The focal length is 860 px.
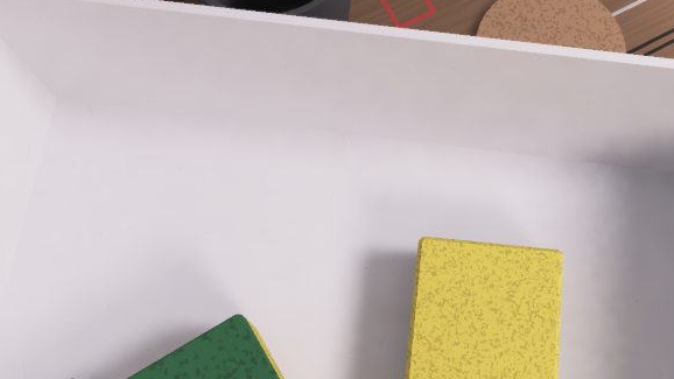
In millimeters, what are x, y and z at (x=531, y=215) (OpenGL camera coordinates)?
(102, -14, -449)

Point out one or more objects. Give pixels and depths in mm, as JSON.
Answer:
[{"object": "sponge", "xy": [482, 362], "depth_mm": 395}]

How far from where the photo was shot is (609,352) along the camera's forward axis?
1.390 feet

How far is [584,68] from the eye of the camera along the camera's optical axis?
13.99 inches

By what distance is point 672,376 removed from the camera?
1.371 ft

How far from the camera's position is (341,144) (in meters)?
0.468

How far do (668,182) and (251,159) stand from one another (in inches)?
8.84

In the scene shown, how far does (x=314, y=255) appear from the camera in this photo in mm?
450

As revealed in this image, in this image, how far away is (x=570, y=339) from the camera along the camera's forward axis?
0.427 m

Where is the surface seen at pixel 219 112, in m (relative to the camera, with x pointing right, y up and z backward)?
(-0.063, 0.041, -0.469)

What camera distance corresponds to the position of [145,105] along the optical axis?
47.6cm

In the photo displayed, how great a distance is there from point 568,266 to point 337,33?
177 mm

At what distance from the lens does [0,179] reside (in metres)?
0.438
